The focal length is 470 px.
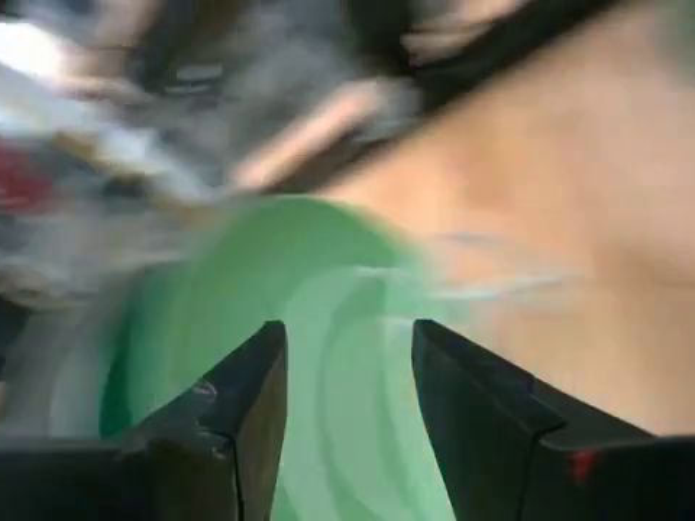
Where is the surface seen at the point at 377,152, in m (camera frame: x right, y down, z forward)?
(0.037, -0.139, 0.613)

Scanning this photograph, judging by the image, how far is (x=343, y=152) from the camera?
2.132 ft

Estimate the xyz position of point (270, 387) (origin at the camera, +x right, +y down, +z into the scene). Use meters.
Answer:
(-0.013, 0.021, 0.078)

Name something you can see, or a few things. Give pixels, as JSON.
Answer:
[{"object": "green plates", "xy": [277, 303]}]

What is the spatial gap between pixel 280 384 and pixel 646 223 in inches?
13.21

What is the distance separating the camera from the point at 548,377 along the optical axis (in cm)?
33.7

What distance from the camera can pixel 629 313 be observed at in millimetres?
321

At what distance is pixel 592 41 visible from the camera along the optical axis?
44.6 cm

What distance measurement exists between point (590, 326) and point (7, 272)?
278.3 cm

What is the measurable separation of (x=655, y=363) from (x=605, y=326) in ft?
0.122

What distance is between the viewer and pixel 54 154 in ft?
9.029

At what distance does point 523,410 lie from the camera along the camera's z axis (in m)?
0.067

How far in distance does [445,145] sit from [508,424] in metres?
0.489

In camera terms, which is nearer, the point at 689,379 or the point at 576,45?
the point at 689,379

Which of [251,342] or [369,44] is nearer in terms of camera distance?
[251,342]

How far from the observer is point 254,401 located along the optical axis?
2.66 inches

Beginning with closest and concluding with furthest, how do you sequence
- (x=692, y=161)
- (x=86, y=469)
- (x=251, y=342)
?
(x=86, y=469)
(x=251, y=342)
(x=692, y=161)

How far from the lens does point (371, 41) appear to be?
47.1 cm
